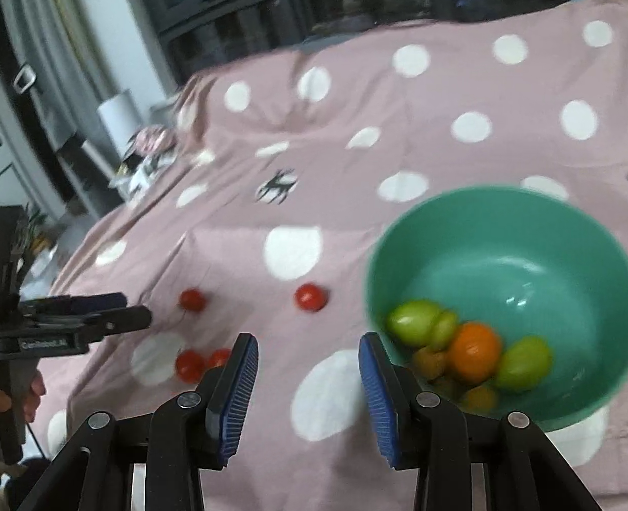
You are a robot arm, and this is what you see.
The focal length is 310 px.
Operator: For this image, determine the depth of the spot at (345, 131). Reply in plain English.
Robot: About 22.9 in from the camera.
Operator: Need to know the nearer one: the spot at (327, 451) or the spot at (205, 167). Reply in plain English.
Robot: the spot at (327, 451)
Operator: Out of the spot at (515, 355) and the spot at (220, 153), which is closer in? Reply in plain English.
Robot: That's the spot at (515, 355).
